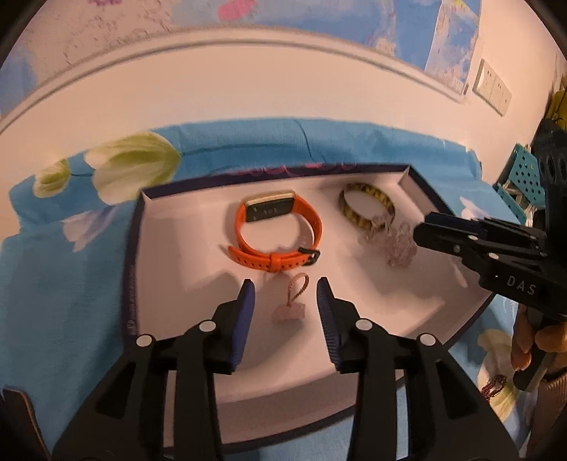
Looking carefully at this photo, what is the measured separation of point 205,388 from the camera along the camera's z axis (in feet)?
0.155

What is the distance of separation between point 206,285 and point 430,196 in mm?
248

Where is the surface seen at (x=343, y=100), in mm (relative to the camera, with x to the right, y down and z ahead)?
(75, -166, 240)

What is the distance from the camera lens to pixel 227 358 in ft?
0.209

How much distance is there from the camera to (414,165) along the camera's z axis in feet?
1.004

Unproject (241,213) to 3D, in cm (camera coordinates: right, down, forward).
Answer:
(-3.2, -1.2, 15.9)

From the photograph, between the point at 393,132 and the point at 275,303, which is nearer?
the point at 275,303

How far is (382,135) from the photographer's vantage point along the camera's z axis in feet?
0.904

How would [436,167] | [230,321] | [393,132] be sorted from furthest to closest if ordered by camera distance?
[436,167] → [393,132] → [230,321]

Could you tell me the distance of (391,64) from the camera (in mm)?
206

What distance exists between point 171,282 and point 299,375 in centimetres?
10.4

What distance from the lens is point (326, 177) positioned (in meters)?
0.208

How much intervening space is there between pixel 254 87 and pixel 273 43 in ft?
0.183

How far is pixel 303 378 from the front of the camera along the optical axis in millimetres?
108

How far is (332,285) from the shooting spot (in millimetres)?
152

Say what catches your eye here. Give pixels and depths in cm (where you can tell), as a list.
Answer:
- blue floral cloth [71, 255]
- teal perforated rack [524, 177]
- shallow white-lined box [414, 184]: 23.2 cm
- tortoiseshell bangle [365, 209]
- small pink charm [289, 308]: 13.6 cm
- orange fitness band [276, 233]

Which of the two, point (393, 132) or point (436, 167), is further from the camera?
point (436, 167)

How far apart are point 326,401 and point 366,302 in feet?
0.252
